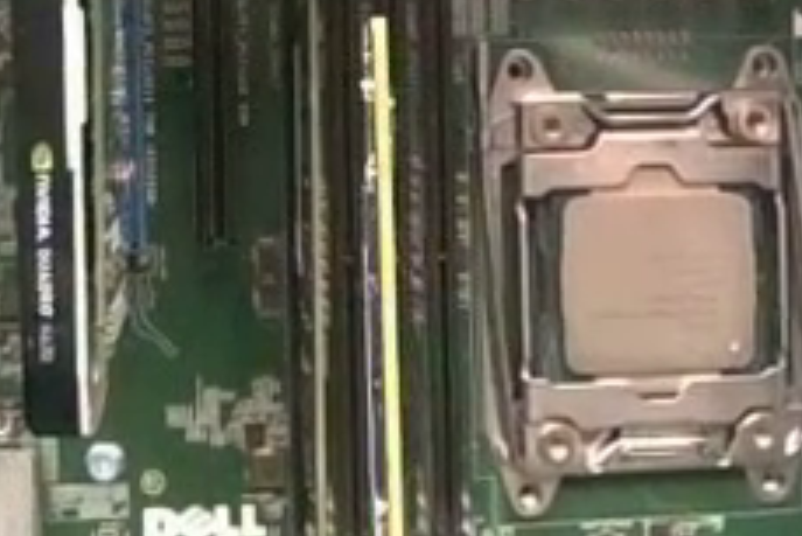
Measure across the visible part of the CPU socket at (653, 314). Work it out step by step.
Real span ~ 8.3 cm
Opposite edges: (653, 96), (653, 471)
Apparent span = 471 - 96 = 375 px
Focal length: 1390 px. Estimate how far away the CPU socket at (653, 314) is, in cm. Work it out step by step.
Distance = focal length * real span / apparent span = 1390 * 8.3 / 375 = 30.8 cm
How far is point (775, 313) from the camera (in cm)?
30.8
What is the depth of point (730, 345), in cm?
30.4
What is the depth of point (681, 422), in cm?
30.5
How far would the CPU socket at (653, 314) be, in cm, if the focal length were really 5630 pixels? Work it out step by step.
Distance = focal length * real span / apparent span = 5630 * 8.3 / 375 = 124.6 cm
